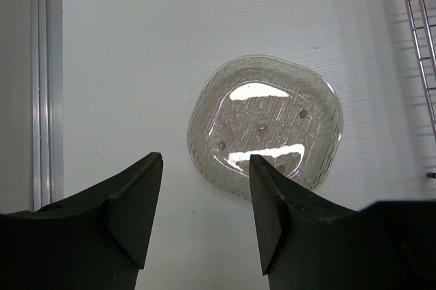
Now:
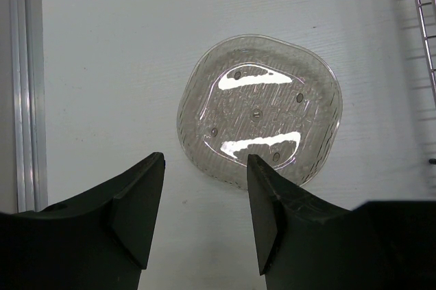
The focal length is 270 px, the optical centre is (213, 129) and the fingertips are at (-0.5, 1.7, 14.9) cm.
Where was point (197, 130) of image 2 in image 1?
[206, 144]
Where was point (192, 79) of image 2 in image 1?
[202, 96]
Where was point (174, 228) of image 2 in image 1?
[183, 237]
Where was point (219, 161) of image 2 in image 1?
[227, 173]
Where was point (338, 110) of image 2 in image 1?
[339, 125]
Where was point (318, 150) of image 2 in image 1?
[320, 163]
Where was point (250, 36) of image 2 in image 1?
[256, 56]
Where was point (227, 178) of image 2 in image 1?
[234, 189]
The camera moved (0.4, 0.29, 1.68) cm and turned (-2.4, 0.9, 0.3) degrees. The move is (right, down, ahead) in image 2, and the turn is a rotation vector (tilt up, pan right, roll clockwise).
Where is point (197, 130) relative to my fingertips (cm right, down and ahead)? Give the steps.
In image 1: (206, 144)
Lens distortion: small
With the camera's turn undone = (206, 144) rotated by (2.4, -0.9, -0.3) degrees = (202, 133)
Disparity in x = 202 - 197 = 5 px, too small to triangulate
Depth ≈ 27.1 cm
Right of the camera = (x - centre x) × depth / focal length = (197 - 213) × 27.1 / 270 = -1.6 cm
Down from the camera = (y - centre y) × depth / focal length = (130 - 129) × 27.1 / 270 = 0.1 cm
Offset = (right, down, depth) - fingertips = (-1.6, 0.1, 27.1) - (-0.5, 1.7, 14.9) = (-1.1, -1.6, 12.2) cm
Is that point where the fingertips would close? no
